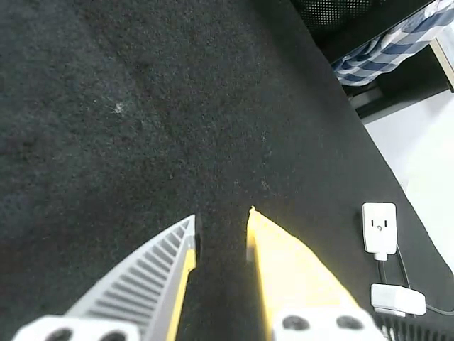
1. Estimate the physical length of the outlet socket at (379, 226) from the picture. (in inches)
2.2 inches
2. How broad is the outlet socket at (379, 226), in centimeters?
3.0 centimeters
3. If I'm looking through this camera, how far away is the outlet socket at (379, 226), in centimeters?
31.2 centimeters
